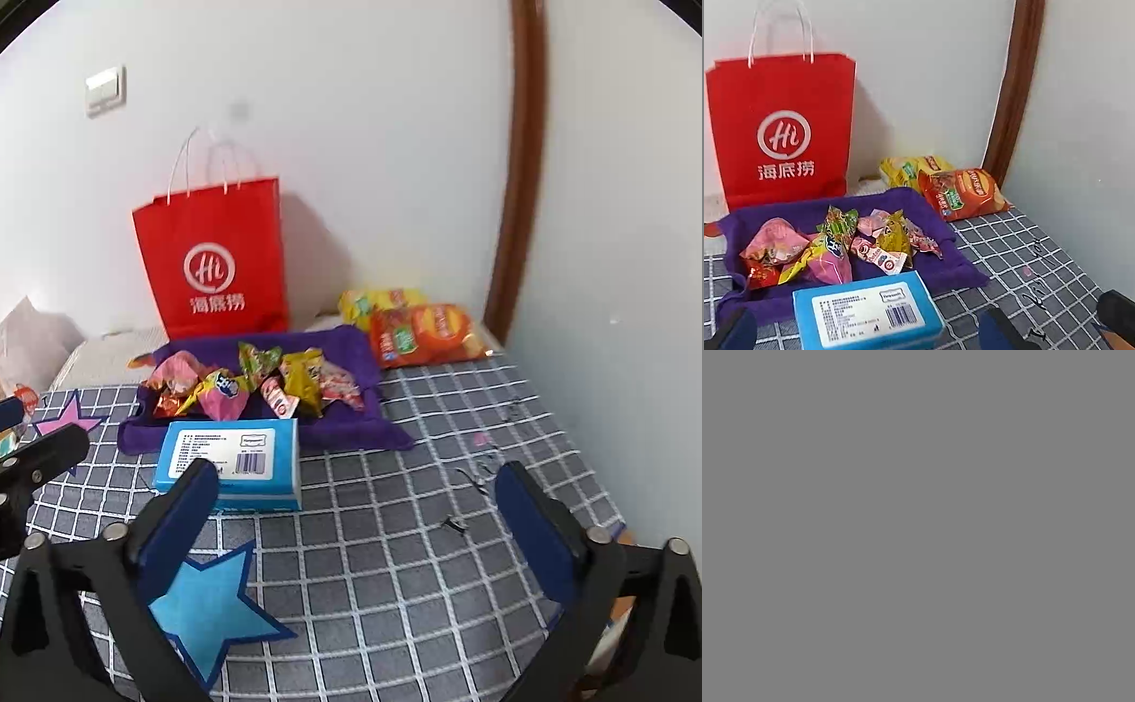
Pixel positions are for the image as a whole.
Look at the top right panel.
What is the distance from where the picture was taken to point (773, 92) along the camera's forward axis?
0.386 metres

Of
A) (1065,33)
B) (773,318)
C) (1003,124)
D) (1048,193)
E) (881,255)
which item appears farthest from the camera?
(1003,124)

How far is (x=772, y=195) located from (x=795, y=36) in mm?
297

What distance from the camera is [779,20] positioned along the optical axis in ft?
1.433

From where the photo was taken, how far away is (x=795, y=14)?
1.463 feet

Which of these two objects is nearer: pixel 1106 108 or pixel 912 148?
pixel 1106 108

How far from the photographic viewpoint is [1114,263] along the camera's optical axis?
568 mm

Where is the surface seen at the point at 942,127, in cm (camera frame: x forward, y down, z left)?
(75.0, -12.1, -6.0)

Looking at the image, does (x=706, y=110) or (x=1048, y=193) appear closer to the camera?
(x=706, y=110)

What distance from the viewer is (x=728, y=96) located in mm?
353

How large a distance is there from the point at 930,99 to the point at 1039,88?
1.000 feet

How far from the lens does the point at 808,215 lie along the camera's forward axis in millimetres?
473

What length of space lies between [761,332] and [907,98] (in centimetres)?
54.6

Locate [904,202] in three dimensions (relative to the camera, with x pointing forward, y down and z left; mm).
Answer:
(550, 51, 28)

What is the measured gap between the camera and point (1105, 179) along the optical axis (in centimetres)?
59.1

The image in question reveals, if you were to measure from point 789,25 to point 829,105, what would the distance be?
0.187 m

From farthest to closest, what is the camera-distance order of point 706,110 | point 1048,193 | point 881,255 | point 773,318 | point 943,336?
1. point 1048,193
2. point 706,110
3. point 881,255
4. point 943,336
5. point 773,318

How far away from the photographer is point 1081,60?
23.70 inches

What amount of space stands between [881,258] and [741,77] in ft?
1.086

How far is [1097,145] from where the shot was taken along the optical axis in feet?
1.973

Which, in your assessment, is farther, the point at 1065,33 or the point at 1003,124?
the point at 1003,124

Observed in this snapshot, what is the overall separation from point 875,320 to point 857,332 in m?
0.025

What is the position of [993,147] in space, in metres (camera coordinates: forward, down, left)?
(0.851, -0.085, -0.219)
